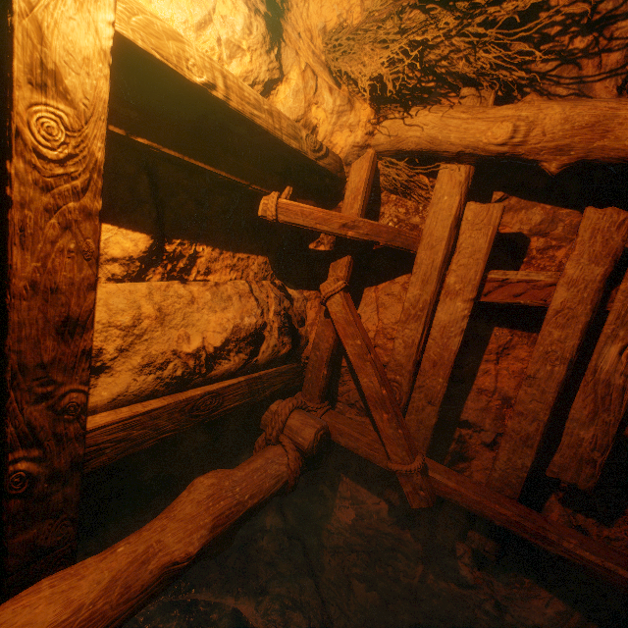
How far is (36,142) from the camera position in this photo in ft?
3.45

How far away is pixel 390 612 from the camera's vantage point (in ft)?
10.6

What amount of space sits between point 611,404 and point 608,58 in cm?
240

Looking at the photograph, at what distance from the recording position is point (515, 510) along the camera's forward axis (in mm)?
2221

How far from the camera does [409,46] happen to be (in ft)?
7.23

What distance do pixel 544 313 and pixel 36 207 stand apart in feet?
10.5

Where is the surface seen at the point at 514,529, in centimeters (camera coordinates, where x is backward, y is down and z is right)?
(-219, 150, 140)

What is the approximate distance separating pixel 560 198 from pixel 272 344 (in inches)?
102

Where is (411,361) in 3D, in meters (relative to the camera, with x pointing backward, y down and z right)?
(-2.69, 0.41, 0.84)

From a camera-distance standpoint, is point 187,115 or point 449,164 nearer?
point 187,115

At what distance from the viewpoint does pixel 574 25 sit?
2213 millimetres

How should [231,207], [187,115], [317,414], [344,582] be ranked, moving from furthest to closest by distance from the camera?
[344,582] → [317,414] → [231,207] → [187,115]

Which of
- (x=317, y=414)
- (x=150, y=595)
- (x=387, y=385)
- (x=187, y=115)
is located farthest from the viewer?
(x=317, y=414)

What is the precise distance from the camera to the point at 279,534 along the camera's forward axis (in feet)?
12.7

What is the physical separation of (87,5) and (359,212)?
2.00 m

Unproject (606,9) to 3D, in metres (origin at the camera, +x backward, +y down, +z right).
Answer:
(-2.12, -2.06, 1.98)

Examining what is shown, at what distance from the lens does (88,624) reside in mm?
1335

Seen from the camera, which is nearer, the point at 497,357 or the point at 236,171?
the point at 236,171

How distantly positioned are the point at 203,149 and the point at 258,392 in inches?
72.7

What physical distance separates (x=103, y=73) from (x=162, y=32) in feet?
1.22

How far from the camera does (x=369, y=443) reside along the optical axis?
8.95ft

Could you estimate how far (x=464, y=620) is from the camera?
2844 millimetres
